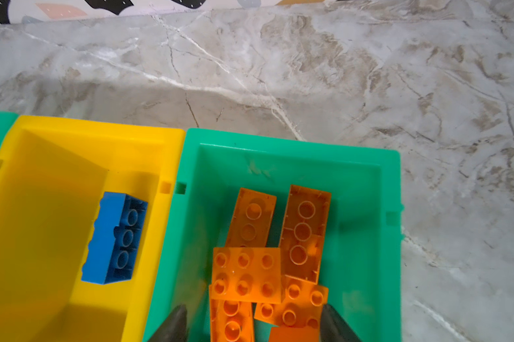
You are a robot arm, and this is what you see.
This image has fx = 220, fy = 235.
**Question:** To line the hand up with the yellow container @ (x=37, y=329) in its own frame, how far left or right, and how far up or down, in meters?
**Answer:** 0.163 meters to the left, then 0.073 meters down

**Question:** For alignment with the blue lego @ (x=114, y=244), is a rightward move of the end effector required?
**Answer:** Nope

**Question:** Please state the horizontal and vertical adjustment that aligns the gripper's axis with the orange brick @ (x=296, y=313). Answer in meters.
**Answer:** 0.029 meters to the right, then 0.052 meters down

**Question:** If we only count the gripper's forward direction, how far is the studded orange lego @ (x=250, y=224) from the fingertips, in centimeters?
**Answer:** 8.6 centimeters

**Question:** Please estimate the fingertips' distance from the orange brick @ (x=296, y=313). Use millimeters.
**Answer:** 72 millimeters

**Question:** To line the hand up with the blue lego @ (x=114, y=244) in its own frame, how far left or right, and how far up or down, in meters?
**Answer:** 0.111 meters to the left, then 0.025 meters down

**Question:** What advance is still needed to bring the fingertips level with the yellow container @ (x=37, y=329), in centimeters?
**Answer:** 4.1 centimeters

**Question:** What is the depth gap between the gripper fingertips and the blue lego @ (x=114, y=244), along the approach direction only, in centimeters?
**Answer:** 7.5 centimeters

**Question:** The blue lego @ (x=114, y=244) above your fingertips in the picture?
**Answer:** Yep

